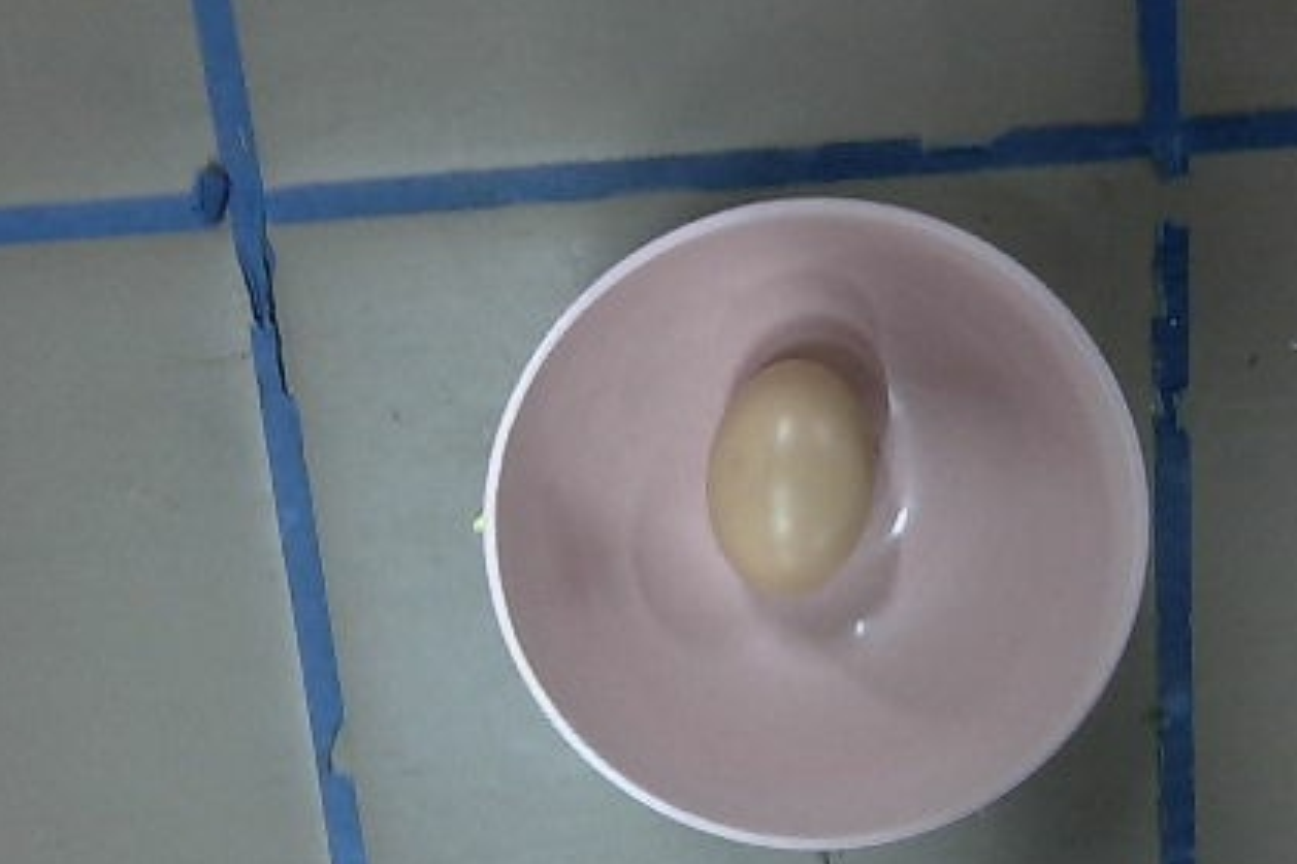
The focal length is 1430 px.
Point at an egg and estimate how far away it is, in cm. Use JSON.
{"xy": [790, 475], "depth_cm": 35.4}
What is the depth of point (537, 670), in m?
0.323
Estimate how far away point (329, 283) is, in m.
0.377
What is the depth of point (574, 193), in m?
0.372
